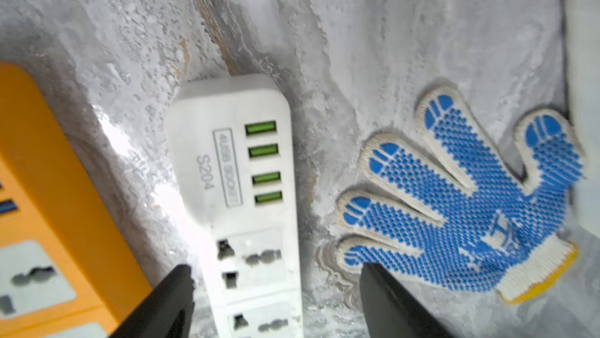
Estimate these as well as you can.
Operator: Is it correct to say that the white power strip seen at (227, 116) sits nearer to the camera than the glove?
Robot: yes
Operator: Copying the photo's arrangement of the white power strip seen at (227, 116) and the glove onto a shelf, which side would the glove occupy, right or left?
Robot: right
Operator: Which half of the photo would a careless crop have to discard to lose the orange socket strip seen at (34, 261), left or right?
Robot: left
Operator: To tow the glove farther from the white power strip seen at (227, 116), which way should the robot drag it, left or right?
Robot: right
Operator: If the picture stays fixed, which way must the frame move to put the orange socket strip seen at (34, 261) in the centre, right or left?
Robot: left
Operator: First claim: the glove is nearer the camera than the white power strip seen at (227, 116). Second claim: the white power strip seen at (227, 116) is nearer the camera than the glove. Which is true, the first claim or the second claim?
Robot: the second claim
